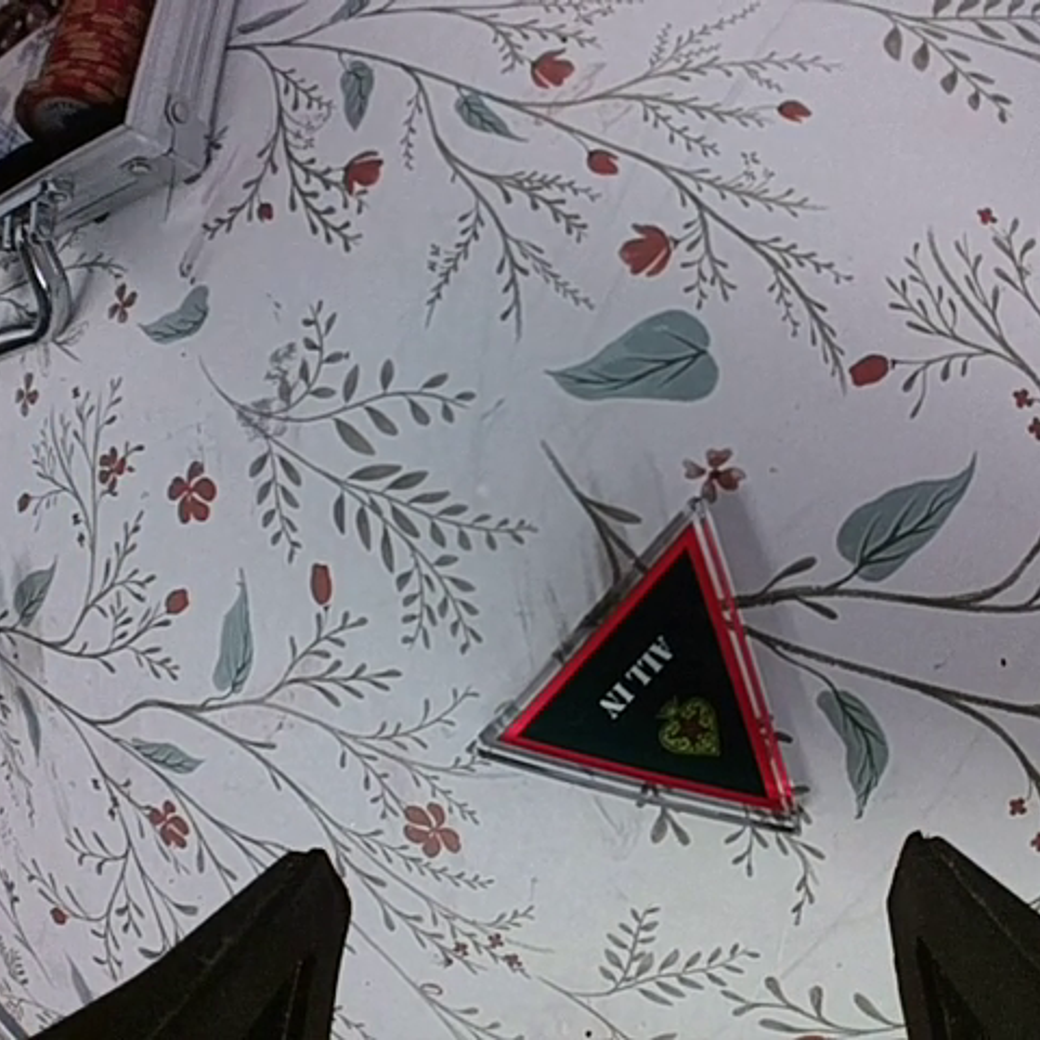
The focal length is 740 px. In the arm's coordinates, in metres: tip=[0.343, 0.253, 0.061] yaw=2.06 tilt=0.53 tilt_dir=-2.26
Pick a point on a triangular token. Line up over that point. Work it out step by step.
Triangular token: pixel (651, 698)
Where the gripper would land: (664, 785)
Gap right in the picture ≈ -0.003 m
Gap up in the picture ≈ 0.018 m
Picture right, in the arm's axes = (cos(yaw), sin(yaw)) = (cos(2.06), sin(2.06)) = (-0.470, 0.883)
Picture up, in the arm's axes = (-sin(yaw), cos(yaw)) = (-0.883, -0.470)
Move = gap right * picture right + gap up * picture up = -0.003 * (-0.470, 0.883) + 0.018 * (-0.883, -0.470) = (-0.014, -0.011) m
New position = tip + move = (0.343, 0.253) + (-0.014, -0.011) = (0.329, 0.242) m
Distance to move = sqrt((-0.014)^2 + (-0.011)^2) = 0.018 m
Lined up to begin with (within 0.02 m)? 0.018 < 0.02, so yes
